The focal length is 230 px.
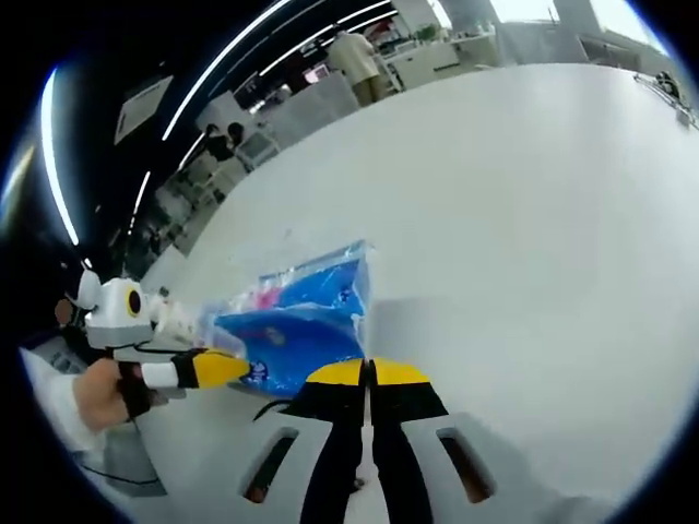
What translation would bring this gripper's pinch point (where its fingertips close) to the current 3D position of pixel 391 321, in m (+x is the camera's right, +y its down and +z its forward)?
(0.012, -0.001, 0.054)

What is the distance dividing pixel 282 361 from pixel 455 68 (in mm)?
4638

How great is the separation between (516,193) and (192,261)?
0.896m

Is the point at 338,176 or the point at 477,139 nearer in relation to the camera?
the point at 477,139

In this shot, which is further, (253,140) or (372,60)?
(253,140)

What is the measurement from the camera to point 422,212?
0.240 m

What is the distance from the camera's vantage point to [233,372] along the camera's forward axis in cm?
15.4

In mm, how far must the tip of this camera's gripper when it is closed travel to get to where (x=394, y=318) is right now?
57

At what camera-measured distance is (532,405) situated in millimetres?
90

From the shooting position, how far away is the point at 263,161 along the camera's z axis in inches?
103.35

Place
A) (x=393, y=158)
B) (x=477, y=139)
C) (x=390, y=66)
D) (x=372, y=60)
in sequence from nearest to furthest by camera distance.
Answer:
(x=477, y=139)
(x=393, y=158)
(x=372, y=60)
(x=390, y=66)

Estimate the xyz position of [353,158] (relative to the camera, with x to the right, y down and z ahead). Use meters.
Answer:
(-0.018, -0.185, 0.418)

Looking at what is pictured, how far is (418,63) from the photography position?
1.935 meters

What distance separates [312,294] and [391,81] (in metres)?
2.858

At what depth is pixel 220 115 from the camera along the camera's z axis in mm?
3723

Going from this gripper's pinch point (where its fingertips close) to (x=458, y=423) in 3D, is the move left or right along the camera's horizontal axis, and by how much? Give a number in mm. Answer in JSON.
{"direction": "right", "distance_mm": 17}

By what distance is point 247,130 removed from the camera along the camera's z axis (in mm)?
2233

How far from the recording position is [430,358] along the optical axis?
147mm

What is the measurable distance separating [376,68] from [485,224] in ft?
8.479

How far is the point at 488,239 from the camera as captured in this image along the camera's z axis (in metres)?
0.179

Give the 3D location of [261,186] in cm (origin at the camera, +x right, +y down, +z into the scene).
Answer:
(-32.4, -22.2, 66.9)

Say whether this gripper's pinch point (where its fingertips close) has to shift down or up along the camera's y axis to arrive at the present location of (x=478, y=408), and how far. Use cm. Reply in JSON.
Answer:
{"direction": "down", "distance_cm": 4.2}

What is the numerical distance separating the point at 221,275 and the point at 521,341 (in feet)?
1.657

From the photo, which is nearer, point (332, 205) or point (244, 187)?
point (332, 205)

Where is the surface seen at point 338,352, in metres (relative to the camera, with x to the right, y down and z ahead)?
(-0.015, 0.059, 0.132)

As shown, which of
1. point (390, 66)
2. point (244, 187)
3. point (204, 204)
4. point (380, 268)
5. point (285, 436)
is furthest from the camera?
point (204, 204)
